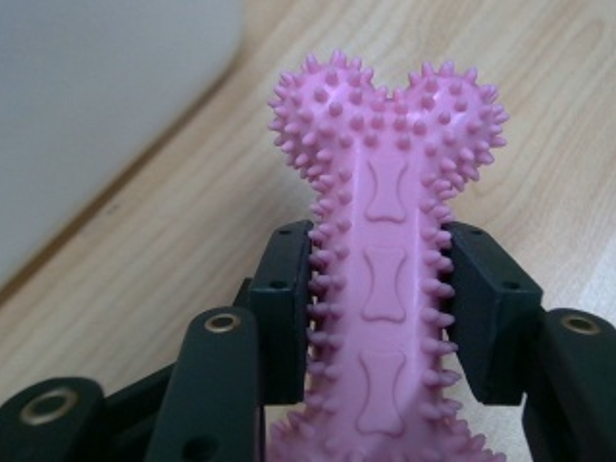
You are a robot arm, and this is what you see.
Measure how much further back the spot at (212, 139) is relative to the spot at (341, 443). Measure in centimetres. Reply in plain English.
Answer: Seen from the camera, the spot at (212, 139) lies further off than the spot at (341, 443) by about 10.1 centimetres.
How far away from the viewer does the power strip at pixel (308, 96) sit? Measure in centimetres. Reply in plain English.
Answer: I don't see any power strip in this image.
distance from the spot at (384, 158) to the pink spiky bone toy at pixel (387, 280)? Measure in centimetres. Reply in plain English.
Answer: The distance of the spot at (384, 158) from the pink spiky bone toy at pixel (387, 280) is about 2.5 centimetres.
